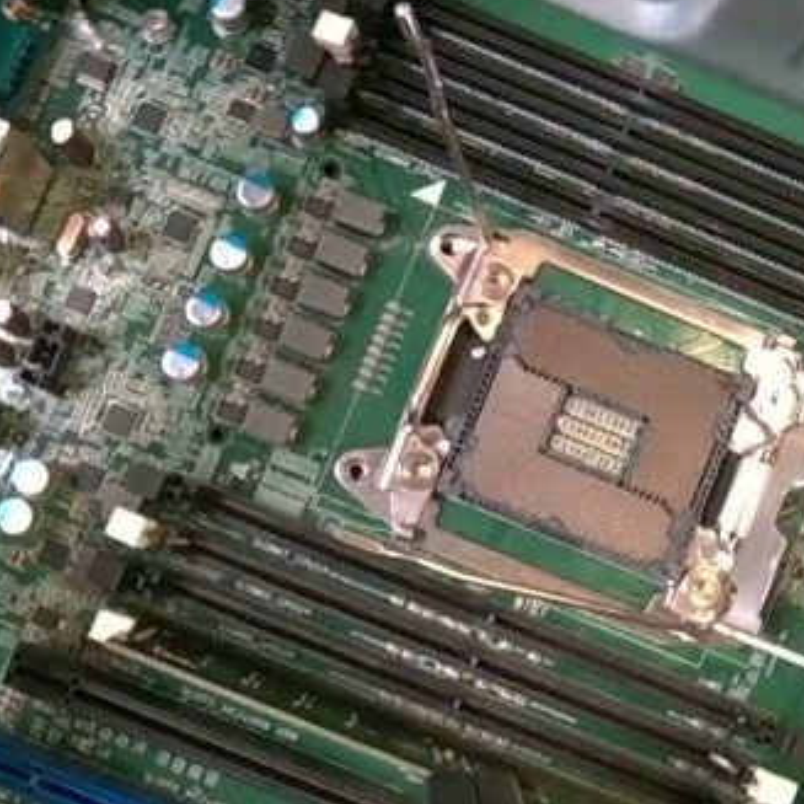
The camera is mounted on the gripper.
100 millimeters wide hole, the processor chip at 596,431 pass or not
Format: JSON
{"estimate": true}
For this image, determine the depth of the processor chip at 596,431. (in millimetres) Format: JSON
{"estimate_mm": 224}
